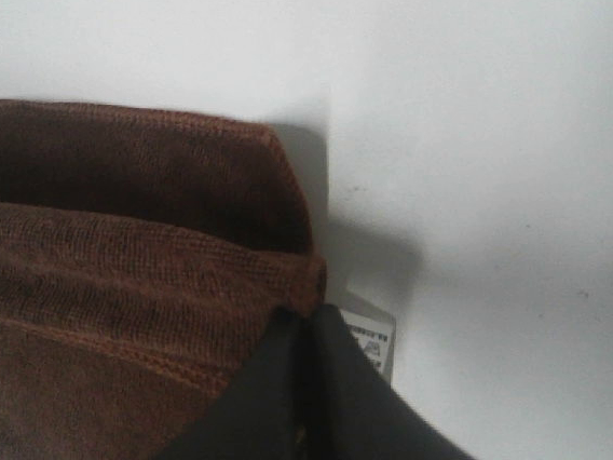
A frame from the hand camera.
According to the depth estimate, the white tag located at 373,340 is 15 centimeters from the camera.
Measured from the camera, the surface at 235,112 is 17 centimeters away.
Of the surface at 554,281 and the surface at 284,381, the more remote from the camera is the surface at 554,281.
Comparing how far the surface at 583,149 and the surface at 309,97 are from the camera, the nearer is the surface at 583,149.
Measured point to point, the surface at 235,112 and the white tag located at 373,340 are 8 centimeters apart.
